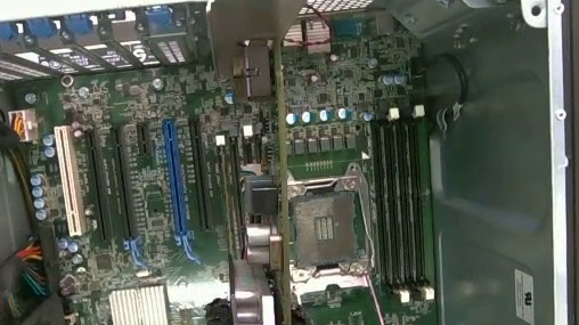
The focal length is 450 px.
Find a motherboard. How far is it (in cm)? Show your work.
Location: (140, 155)
Opposite edges: (53, 230), (427, 181)
Size in pixels = sqrt((427 - 53)^2 + (230 - 181)^2) = 377 px
Real size: about 30.5 cm
Distance = focal length * real size / size in pixels = 450 * 30.5 / 377 = 36.4 cm
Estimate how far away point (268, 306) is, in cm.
12.1
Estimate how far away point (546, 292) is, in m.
0.231
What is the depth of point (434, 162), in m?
0.361
